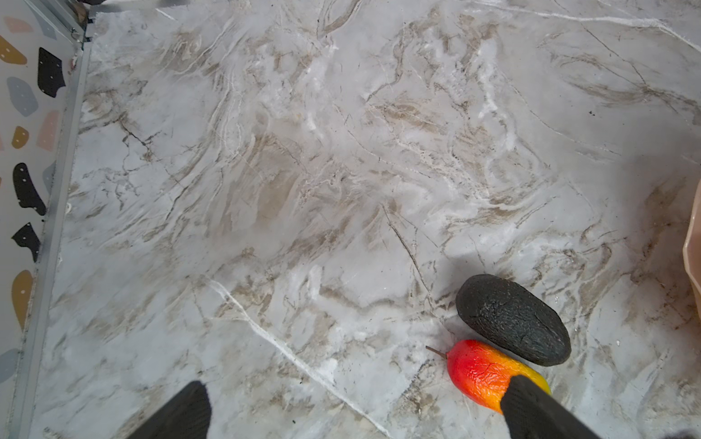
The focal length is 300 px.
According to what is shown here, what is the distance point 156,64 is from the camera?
0.374 m

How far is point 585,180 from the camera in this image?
30.9 cm

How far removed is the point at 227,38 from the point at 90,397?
1.236 ft

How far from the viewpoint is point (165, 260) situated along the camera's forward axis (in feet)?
0.994

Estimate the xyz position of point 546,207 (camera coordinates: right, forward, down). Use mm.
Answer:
(197, 302, -11)

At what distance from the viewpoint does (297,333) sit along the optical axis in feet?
0.914

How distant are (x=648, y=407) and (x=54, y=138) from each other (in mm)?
687

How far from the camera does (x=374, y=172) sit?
0.321 meters

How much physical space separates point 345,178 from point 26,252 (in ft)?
1.192

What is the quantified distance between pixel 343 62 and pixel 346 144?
0.104 metres

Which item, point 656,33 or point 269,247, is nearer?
point 269,247

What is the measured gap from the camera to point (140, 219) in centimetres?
31.7

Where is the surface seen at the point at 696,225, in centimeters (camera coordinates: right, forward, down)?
(26.7, 22.9, 0.4)

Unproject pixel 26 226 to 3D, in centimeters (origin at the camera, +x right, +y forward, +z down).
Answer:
(-36.4, 35.2, 0.6)

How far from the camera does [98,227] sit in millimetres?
316

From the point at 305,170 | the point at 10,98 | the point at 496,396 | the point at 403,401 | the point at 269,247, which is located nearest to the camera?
the point at 496,396

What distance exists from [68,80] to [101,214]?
9.52 inches

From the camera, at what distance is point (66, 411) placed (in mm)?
268

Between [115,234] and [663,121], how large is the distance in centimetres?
58.8

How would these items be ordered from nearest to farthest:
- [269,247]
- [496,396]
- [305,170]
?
[496,396]
[269,247]
[305,170]

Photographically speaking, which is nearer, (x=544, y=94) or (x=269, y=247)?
(x=269, y=247)

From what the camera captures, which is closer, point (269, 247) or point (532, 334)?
point (532, 334)

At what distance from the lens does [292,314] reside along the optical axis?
0.283m
